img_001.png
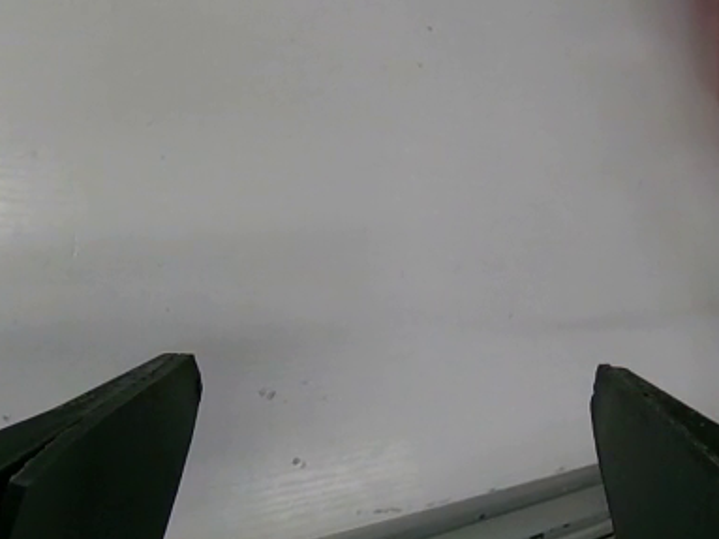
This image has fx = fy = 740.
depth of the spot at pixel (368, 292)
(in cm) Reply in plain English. The camera is 40.5 cm from the spot at pixel (368, 292).
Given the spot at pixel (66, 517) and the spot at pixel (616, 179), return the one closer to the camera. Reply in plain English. The nearer one is the spot at pixel (66, 517).
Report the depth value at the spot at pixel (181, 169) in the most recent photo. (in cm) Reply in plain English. The camera is 35.4 cm from the spot at pixel (181, 169) in the most recent photo.
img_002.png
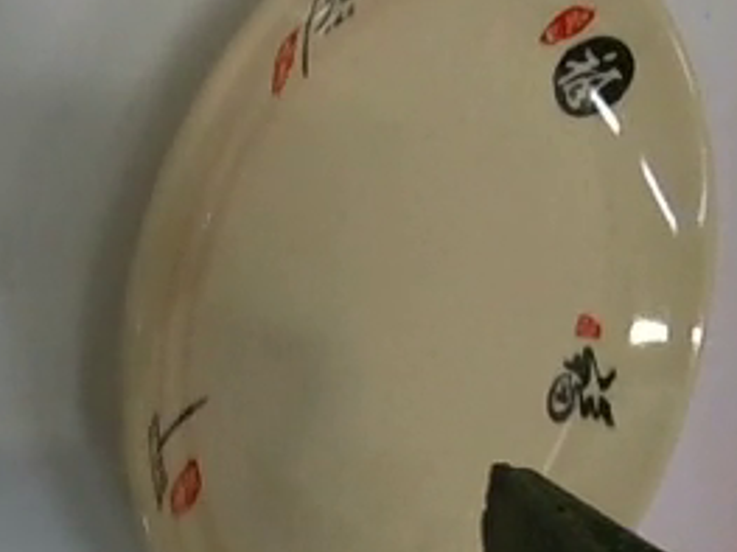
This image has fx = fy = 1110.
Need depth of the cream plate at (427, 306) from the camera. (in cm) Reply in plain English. The camera is 21.1 cm from the cream plate at (427, 306).
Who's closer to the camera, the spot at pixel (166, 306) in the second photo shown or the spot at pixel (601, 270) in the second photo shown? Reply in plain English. the spot at pixel (166, 306) in the second photo shown
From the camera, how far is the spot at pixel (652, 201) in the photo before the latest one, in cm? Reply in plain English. About 51.8 cm.
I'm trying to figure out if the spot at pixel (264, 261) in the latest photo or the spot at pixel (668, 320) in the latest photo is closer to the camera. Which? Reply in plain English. The spot at pixel (264, 261) in the latest photo is in front.
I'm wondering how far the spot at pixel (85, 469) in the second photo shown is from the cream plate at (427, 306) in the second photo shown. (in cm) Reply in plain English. That's roughly 7.5 cm.
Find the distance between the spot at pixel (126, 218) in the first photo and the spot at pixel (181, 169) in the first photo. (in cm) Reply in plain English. About 3.4 cm, straight-line.
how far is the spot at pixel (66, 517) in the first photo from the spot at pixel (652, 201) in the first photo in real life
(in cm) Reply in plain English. I'd say 49.4 cm.
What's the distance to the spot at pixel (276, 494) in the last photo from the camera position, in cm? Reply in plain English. It's roughly 19.0 cm from the lens.
